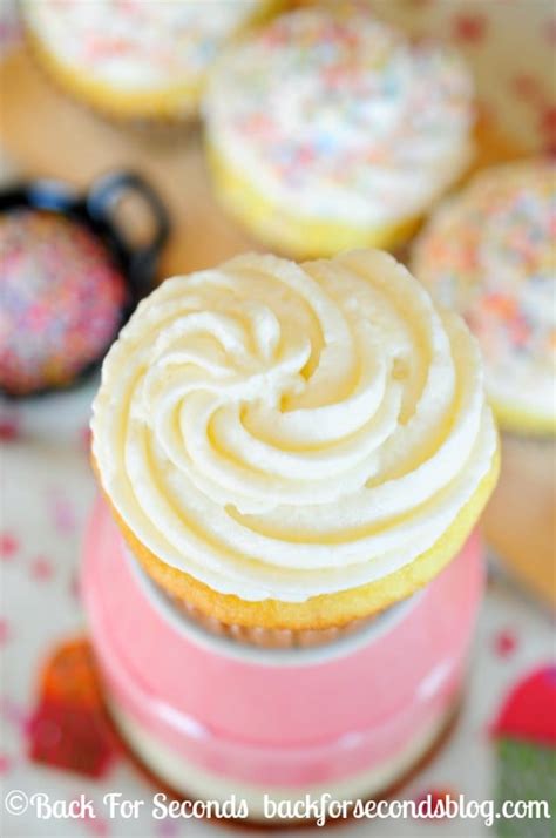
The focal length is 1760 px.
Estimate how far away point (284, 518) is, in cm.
30.4
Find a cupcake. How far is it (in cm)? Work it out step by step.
Pixel: (292, 440)
Endpoints: (95, 458), (493, 423)
Apparent size = √((493 − 95)² + (458 − 423)²) = 400 px
Actual size ≈ 7.0 cm
Distance from the camera = focal length × actual size ÷ apparent size = 1760 × 7.0 ÷ 400 = 30.8 cm
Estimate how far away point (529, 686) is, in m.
0.423
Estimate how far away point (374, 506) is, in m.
0.303
